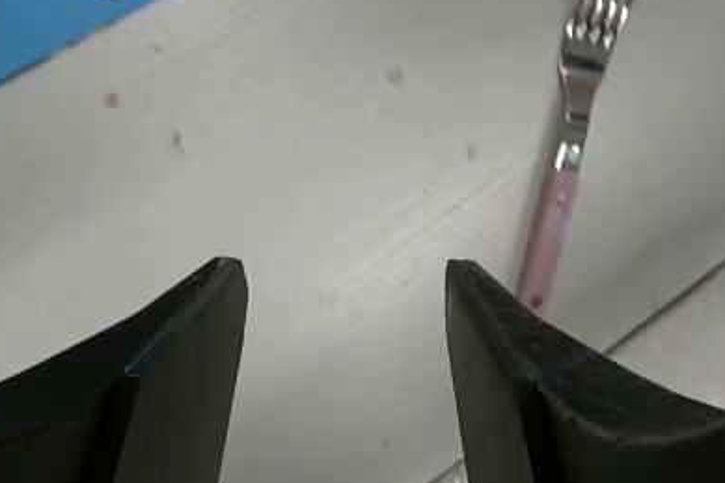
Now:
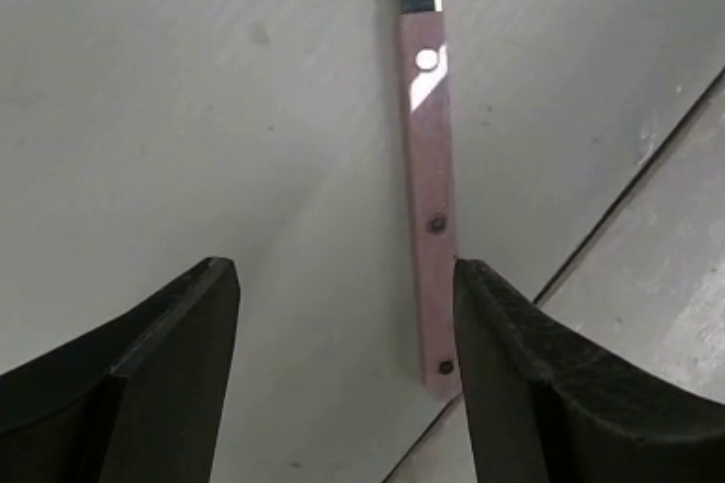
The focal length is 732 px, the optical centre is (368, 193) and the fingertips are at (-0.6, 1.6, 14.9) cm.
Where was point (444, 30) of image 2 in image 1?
[576, 185]
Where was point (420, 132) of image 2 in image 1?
[545, 239]
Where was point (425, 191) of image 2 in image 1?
[537, 276]
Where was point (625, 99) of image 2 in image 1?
[658, 265]
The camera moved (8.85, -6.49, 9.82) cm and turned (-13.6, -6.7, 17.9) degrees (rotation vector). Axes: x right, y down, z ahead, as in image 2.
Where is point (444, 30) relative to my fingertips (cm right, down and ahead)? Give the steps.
Match in image 1: (576, 185)
Lens distortion: small
Corrected for the turn = (576, 185) rotated by (13.6, 6.7, -17.9) degrees = (640, -78)
Shift in x = 640 − 444 = 196 px
Pixels from centre = 640 − 368 = 272 px
Depth = (focal length × move right − pixels from centre × move ahead) ÷ shift = (732 × 8.85 − 272 × 9.82) ÷ 196 = (6478.2 − 2671.04) ÷ 196 = 3807.16 ÷ 196 = 19.4 cm
Right of the camera = (x − centre x) × depth ÷ focal length = (444 − 368) × 19.4 ÷ 732 = 2.0 cm
Down from the camera = (y − centre y) × depth ÷ focal length = (30 − 193) × 19.4 ÷ 732 = -4.3 cm
From the fingertips = (right, down, depth) − fingertips = (2.0, -4.3, 19.4) − (-0.6, 1.6, 14.9) = (2.6, -5.9, 4.5) cm
Is that point where the fingertips would close? no
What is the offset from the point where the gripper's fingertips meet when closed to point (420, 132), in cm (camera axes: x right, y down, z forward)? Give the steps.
Match in image 1: (545, 239)
Lens distortion: small
Corrected for the turn = (545, 239) rotated by (13.6, 6.7, -17.9) degrees = (621, -10)
Shift in x = 621 − 420 = 201 px
Pixels from centre = 621 − 368 = 253 px
Depth = (focal length × move right − pixels from centre × move ahead) ÷ shift = (732 × 8.85 − 253 × 9.82) ÷ 201 = (6478.2 − 2484.46) ÷ 201 = 3993.74 ÷ 201 = 19.9 cm
Right of the camera = (x − centre x) × depth ÷ focal length = (420 − 368) × 19.9 ÷ 732 = 1.4 cm
Down from the camera = (y − centre y) × depth ÷ focal length = (132 − 193) × 19.9 ÷ 732 = -1.7 cm
From the fingertips = (right, down, depth) − fingertips = (1.4, -1.7, 19.9) − (-0.6, 1.6, 14.9) = (2.0, -3.3, 5.0) cm
Is that point where the fingertips would close? no
